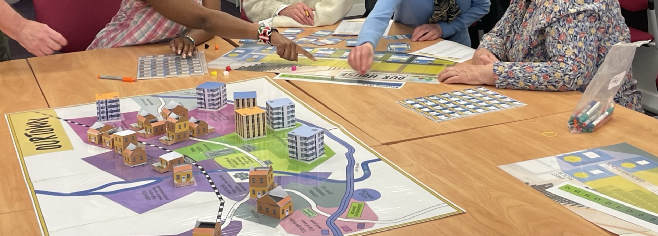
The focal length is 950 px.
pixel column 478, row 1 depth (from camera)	3.31 m.
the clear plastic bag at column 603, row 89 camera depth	2.22 m.
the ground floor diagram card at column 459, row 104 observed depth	2.41 m.
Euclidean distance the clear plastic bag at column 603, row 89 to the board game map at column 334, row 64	0.86 m.
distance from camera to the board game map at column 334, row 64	2.80 m.
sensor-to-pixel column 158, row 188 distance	1.98 m.
